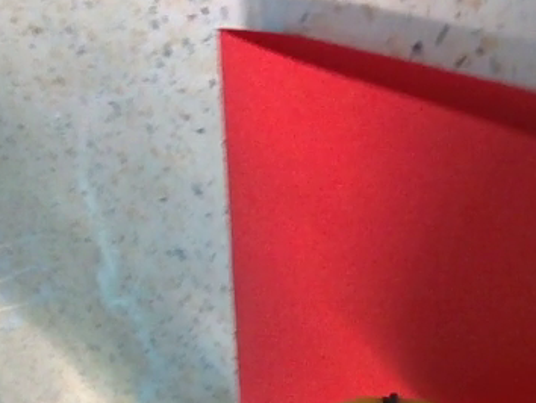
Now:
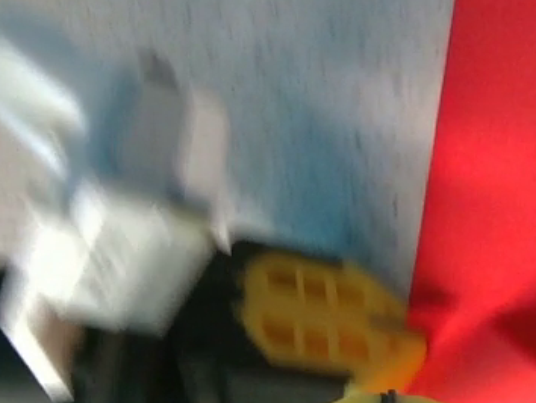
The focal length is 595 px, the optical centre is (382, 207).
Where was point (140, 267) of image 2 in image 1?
out of view
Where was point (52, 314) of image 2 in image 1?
out of view
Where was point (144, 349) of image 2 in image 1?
out of view
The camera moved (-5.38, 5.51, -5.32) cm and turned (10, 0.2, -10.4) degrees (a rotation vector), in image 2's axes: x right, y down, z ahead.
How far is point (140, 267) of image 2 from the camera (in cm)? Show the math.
In image 1: out of view, so can't triangulate
Estimated depth ≈ 12.5 cm
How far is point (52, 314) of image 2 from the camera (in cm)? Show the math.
In image 1: out of view, so can't triangulate
Estimated depth ≈ 14.5 cm
